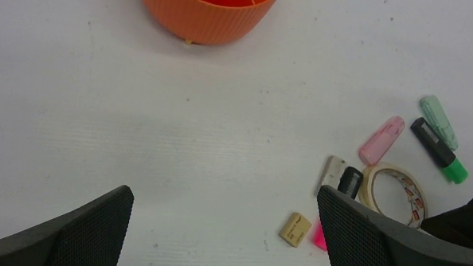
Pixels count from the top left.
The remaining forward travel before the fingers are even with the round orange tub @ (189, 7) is 7.5 in.
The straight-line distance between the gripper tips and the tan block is 8.6 in.
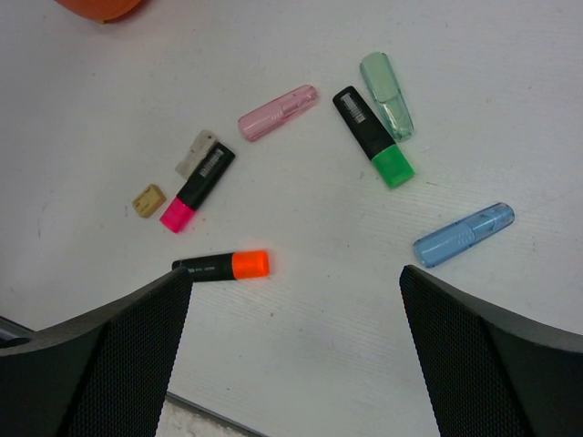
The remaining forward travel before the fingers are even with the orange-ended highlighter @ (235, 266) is 4.3 in.
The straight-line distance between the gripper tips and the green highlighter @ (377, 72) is 9.8 in.
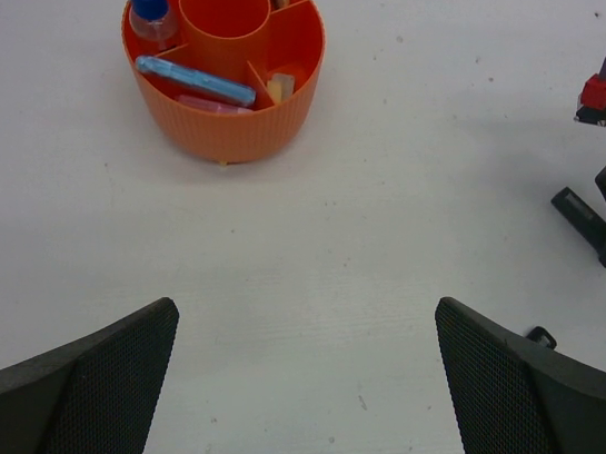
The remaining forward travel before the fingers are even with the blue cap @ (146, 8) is 8.8 in.
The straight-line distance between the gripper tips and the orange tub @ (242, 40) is 9.1 in.
